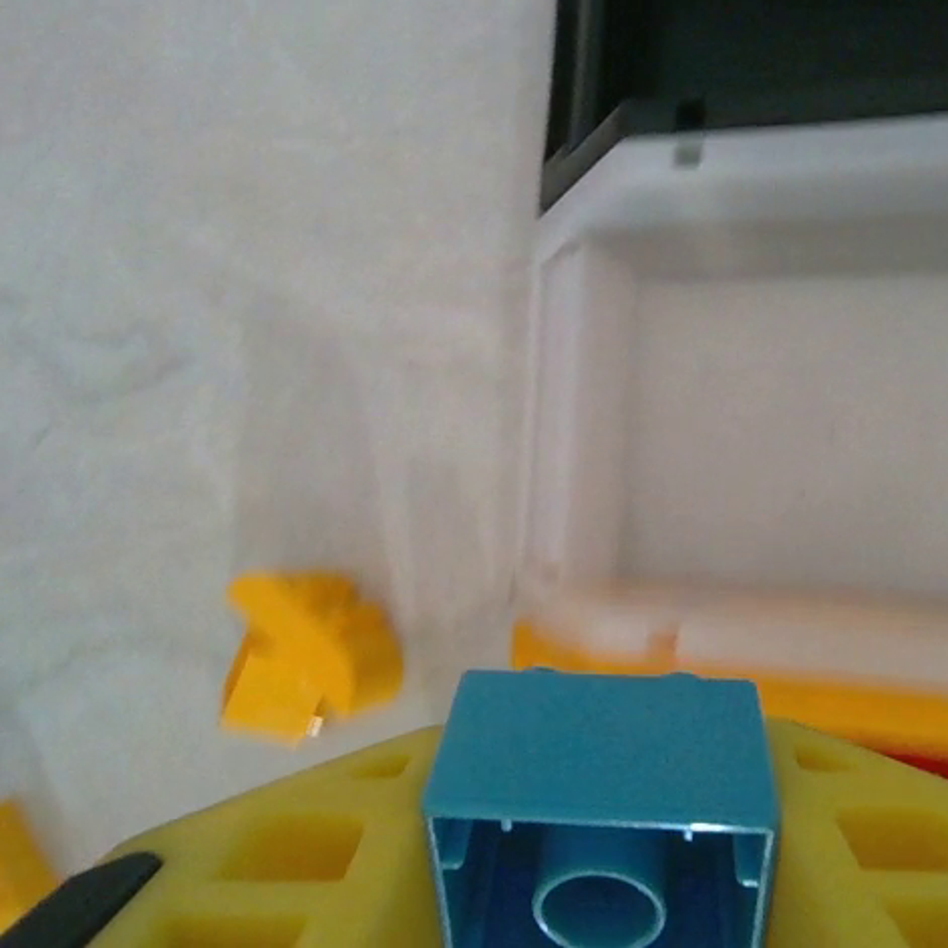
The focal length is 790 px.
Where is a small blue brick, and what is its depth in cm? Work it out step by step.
Location: (602, 808)
Edges: (423, 809), (777, 809)
Size in the image = 777 - 423 = 354 px
Physical size: about 3.1 cm
Distance = focal length * physical size / size in the image = 790 * 3.1 / 354 = 6.9 cm
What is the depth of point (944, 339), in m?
0.235
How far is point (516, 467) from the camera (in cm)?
27.5
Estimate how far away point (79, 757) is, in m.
0.326
